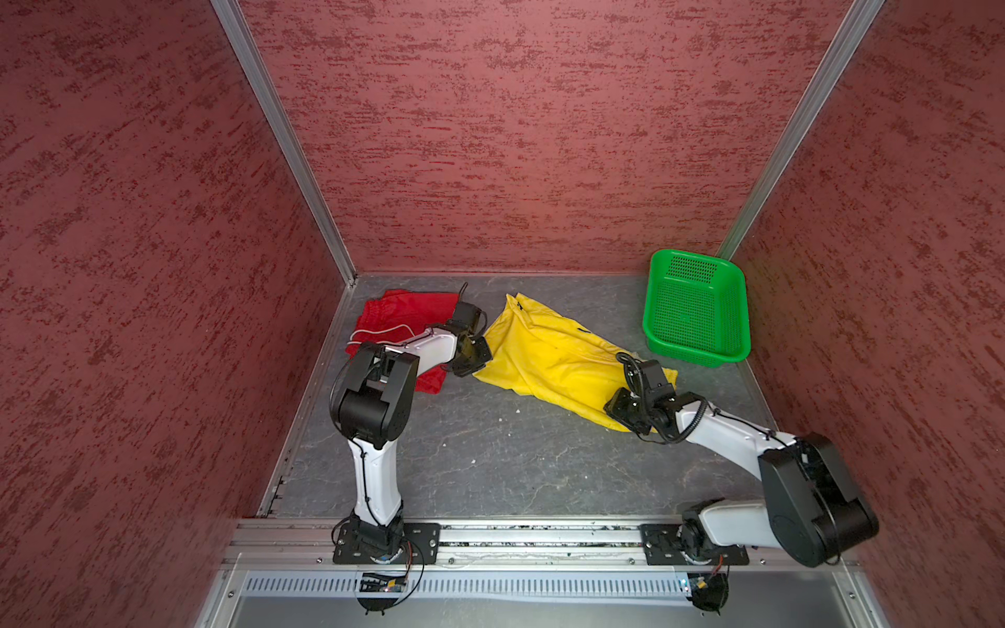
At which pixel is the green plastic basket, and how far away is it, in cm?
(696, 311), 113.7 cm
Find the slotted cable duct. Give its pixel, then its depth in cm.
(343, 584), 71.3 cm
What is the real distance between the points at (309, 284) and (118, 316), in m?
0.513
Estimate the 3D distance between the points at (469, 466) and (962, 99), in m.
1.069
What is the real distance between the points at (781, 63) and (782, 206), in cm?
32.7
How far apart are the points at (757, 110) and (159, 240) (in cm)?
120.8
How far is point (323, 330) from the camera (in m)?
1.129
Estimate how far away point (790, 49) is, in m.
0.787
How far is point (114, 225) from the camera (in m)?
0.532
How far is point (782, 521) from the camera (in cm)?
46.6
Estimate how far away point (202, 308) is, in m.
0.681
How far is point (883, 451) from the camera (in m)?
0.692
